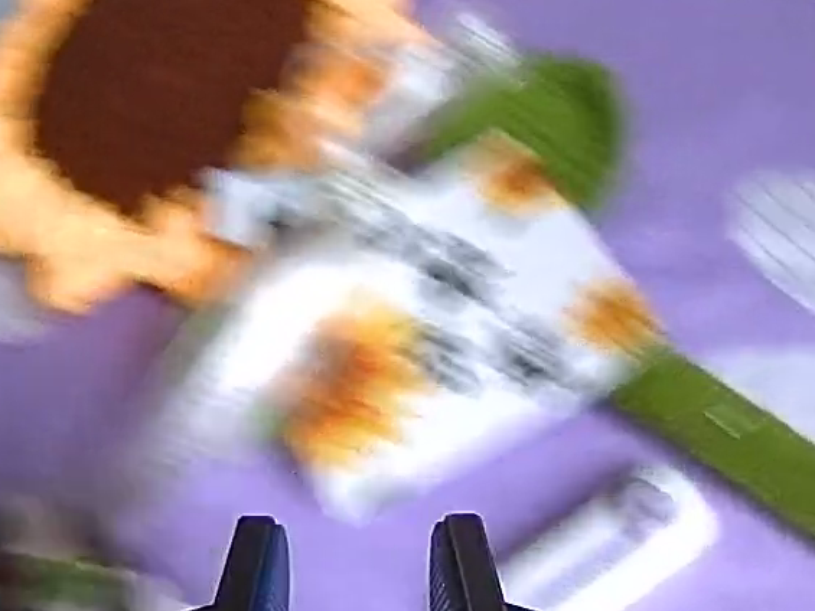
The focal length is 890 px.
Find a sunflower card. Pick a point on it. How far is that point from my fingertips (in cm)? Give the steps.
Where the fingertips would meet: at (371, 556), depth ~ 12.9 cm
Sunflower card: at (486, 317), depth ~ 26.5 cm
Forward = object depth - fingertip depth = 26.5 - 12.9 = 13.6 cm
Right of the fingertips ~ 3.6 cm
Down from the fingertips ~ -3.4 cm
Distance = sqrt(forward**2 + right**2 + down**2) = sqrt(13.6**2 + 3.6**2 + (-3.4)**2) = 14.5 cm
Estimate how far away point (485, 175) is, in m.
0.288
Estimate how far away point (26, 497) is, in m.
0.302
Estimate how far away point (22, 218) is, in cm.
32.0
